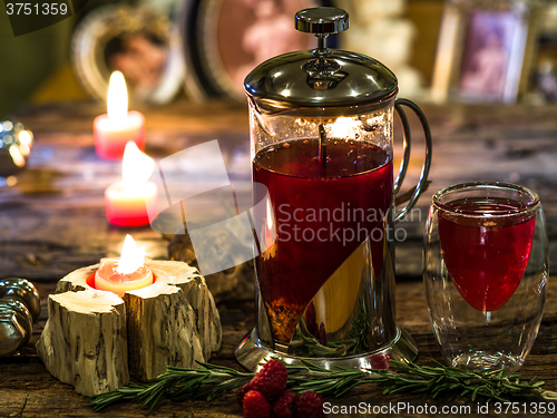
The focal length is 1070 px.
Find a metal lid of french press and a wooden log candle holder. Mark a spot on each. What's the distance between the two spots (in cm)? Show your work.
Metal lid of french press: pixel (320, 71), depth ≈ 60.9 cm
Wooden log candle holder: pixel (128, 328), depth ≈ 63.9 cm
Offset across the image ≈ 18.7 cm
Depth offset = 63.9 - 60.9 = 3.0 cm
Distance = sqrt(offset across the image^2 + depth offset^2) = sqrt(18.7^2 + 3.0^2) = 18.9 cm
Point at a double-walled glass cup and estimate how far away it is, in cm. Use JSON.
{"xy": [486, 272], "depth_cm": 62.6}
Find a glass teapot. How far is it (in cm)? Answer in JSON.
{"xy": [326, 205], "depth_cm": 61.6}
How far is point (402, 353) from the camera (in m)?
0.66
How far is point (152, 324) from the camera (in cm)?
63.2
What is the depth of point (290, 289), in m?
0.64
